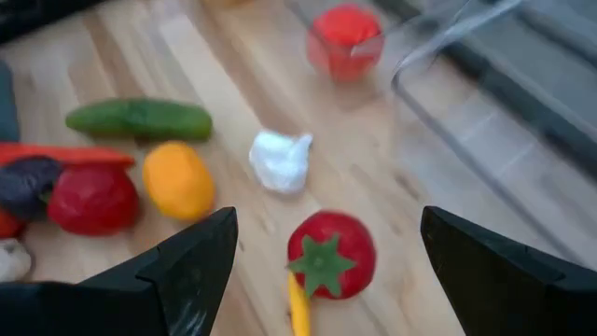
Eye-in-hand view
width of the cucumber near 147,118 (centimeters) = 4.1
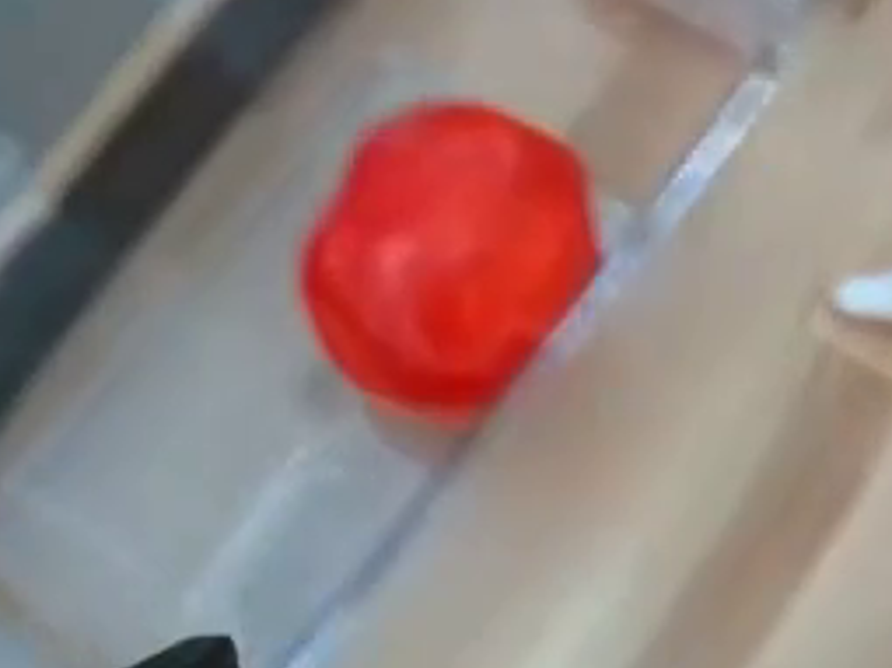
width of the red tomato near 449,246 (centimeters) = 6.2
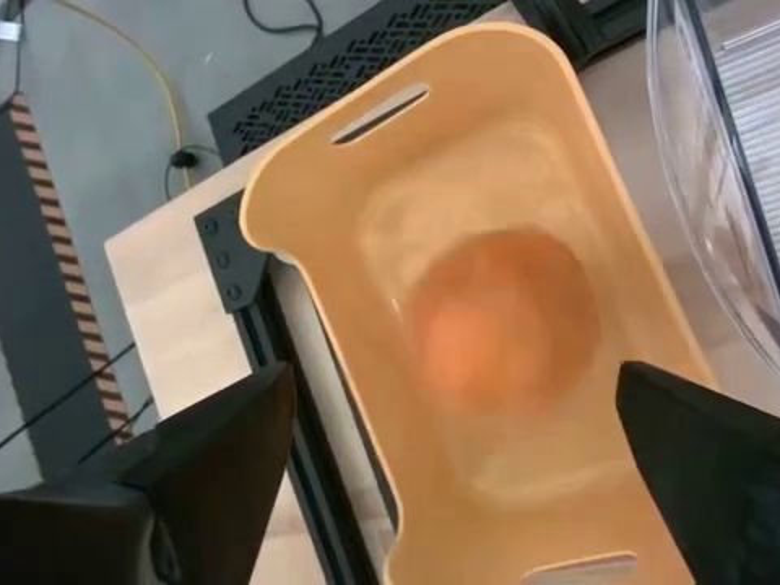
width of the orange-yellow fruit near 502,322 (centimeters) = 9.3
